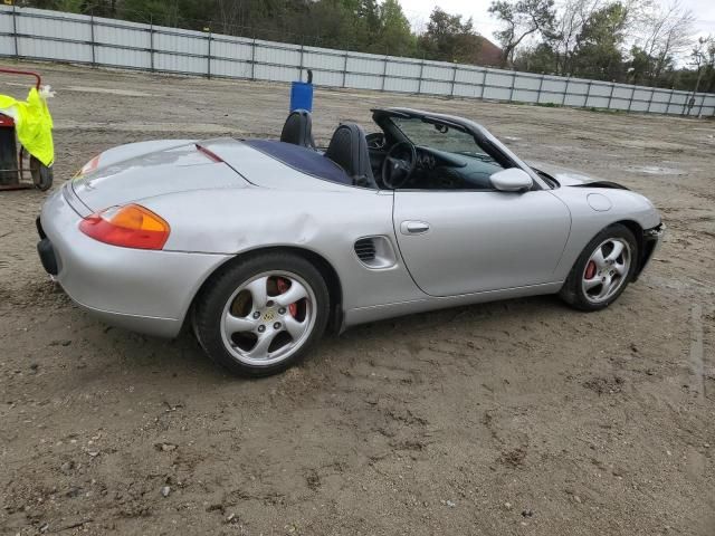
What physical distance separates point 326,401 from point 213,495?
766mm

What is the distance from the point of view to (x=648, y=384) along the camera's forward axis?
125 inches

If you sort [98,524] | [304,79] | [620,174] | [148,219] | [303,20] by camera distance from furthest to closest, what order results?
[303,20] > [304,79] > [620,174] > [148,219] > [98,524]

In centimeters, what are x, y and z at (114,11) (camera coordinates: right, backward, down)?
(-1553, -3622, -1639)

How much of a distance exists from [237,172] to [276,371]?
1.03m

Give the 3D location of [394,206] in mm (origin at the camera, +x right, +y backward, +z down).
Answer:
(194, -2932, -321)

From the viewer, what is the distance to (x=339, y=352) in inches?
124

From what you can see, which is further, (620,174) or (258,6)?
(258,6)

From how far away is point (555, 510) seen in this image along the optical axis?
2.17 m

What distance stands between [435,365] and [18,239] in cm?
337

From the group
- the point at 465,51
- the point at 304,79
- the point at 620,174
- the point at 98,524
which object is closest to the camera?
the point at 98,524

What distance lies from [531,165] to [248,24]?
46.8m

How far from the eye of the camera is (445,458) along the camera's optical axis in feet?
7.86

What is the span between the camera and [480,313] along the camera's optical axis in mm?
3826

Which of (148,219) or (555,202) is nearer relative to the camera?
(148,219)

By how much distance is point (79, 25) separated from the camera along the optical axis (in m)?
24.3

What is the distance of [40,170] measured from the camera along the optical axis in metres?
5.56

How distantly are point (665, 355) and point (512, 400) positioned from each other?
4.28 feet

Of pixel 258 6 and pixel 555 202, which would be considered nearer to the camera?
pixel 555 202

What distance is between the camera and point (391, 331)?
136 inches

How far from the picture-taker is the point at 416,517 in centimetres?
207

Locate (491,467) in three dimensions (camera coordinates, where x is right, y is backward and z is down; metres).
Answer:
(0.56, -2.37, 0.83)

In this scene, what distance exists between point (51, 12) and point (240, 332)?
87.6ft
